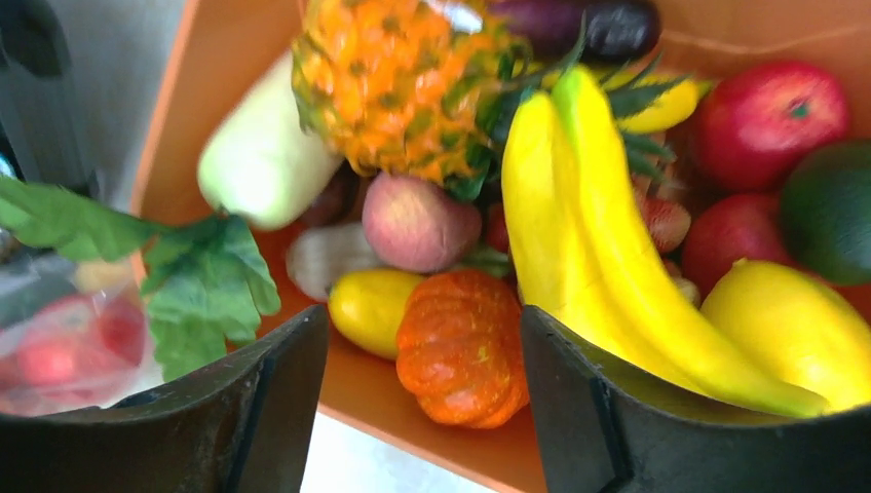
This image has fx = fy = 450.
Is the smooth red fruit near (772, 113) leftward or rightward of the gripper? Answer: Right.
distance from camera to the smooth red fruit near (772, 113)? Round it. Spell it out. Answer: Twenty-four centimetres.
